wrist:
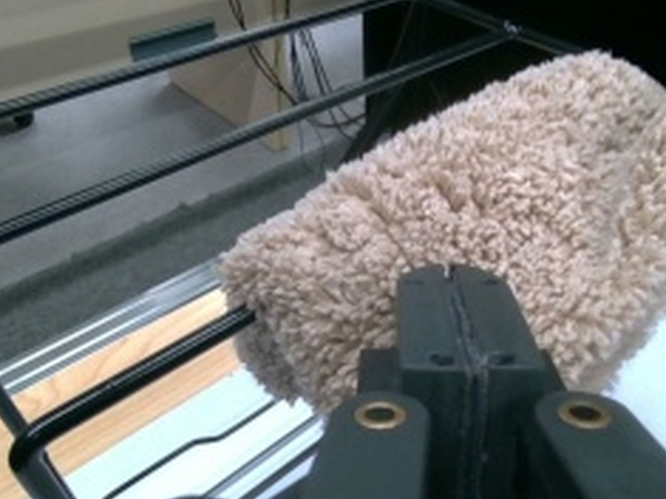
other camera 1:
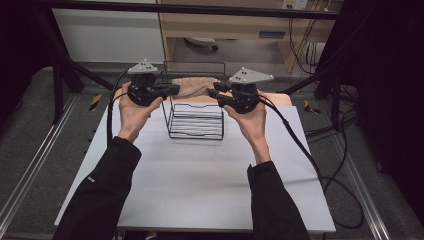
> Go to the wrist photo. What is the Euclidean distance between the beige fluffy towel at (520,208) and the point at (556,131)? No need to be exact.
approximately 23 mm
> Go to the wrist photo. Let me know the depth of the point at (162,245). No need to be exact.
approximately 1476 mm
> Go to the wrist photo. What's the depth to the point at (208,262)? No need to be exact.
approximately 1431 mm
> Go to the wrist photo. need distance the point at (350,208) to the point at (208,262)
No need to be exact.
approximately 1341 mm
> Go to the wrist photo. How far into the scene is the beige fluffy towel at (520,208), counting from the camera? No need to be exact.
approximately 123 mm
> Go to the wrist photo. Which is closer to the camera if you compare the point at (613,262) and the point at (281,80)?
the point at (613,262)
